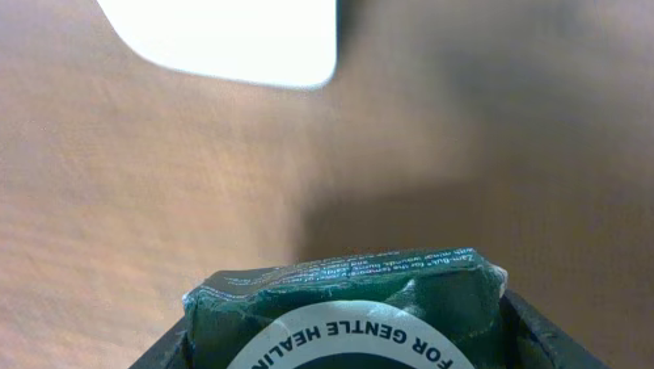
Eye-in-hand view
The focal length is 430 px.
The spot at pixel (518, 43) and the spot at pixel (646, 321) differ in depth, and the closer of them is the spot at pixel (646, 321).
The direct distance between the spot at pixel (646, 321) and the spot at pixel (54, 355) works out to 200 mm.
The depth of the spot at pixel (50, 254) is 158 mm.
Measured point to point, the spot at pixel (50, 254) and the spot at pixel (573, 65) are 213 mm apart.
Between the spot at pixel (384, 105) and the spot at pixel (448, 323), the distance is 110 mm.
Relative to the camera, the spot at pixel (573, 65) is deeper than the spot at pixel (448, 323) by 95 mm.
